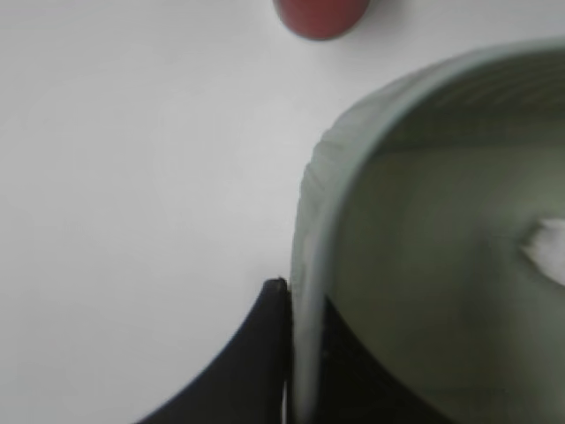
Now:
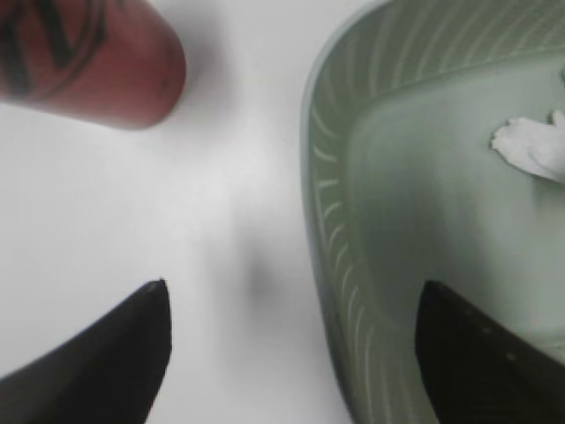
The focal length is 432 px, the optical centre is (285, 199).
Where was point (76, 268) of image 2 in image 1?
[250, 153]
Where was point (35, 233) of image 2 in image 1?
[222, 120]
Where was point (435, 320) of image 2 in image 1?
on the gripper
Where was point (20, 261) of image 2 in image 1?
[206, 142]
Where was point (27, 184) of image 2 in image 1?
[223, 78]
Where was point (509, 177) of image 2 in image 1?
out of view
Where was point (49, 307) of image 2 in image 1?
[223, 184]
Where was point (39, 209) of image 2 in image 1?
[229, 100]
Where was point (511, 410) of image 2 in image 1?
on the gripper
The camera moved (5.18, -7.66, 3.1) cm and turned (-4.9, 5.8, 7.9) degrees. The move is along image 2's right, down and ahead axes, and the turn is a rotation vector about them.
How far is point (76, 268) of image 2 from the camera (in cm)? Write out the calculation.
Same point in image 1: (250, 153)
Lens distortion: small
Without the rotation = (250, 153) rotated by (4.9, -5.8, -7.9) degrees = (196, 123)
Parallax in y = 123 − 268 = -145 px
Pixels from centre = 123 − 199 = -76 px
Depth = (focal length × move down − pixels from centre × move ahead) ÷ parallax = (432 × (-7.66) − (-76) × 3.1) ÷ (-145) = (-3309.12 − (-235.6)) ÷ (-145) = -3073.52 ÷ (-145) = 21.2 cm
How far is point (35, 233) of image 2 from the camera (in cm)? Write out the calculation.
Same point in image 1: (222, 120)
Lens distortion: small
Without the rotation = (222, 120) rotated by (4.9, -5.8, -7.9) degrees = (162, 92)
Parallax in y = 92 − 233 = -141 px
Pixels from centre = 92 − 199 = -107 px
Depth = (focal length × move down − pixels from centre × move ahead) ÷ parallax = (432 × (-7.66) − (-107) × 3.1) ÷ (-141) = (-3309.12 − (-331.7)) ÷ (-141) = -2977.42 ÷ (-141) = 21.1 cm
